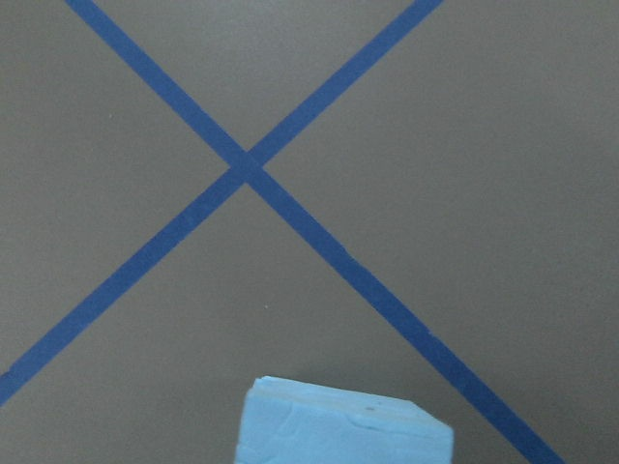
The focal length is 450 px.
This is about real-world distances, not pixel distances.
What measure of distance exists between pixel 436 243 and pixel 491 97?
3.02 inches

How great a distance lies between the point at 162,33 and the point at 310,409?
188 mm

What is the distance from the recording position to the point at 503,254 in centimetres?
19.8

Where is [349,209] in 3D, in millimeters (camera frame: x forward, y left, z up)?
(202, -18, 11)

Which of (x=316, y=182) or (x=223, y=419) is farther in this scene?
(x=316, y=182)

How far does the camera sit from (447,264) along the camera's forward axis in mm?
197

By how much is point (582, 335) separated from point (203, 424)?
16.3cm

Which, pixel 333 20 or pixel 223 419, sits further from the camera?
pixel 333 20

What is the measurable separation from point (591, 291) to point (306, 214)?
0.129m

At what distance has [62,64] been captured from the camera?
0.708 feet

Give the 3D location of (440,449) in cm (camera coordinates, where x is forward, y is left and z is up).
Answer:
(12.6, -3.7, -6.1)

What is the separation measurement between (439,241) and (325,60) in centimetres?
10.2

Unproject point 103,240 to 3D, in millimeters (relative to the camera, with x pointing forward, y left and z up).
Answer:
(198, 91, -3)

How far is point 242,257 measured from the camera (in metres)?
0.197

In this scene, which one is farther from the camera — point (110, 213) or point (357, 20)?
point (357, 20)

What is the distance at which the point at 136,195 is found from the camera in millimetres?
202

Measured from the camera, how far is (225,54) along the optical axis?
21.7 centimetres

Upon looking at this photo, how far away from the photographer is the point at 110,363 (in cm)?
18.7

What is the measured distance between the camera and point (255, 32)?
220 mm

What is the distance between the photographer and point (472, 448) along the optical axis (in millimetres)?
181
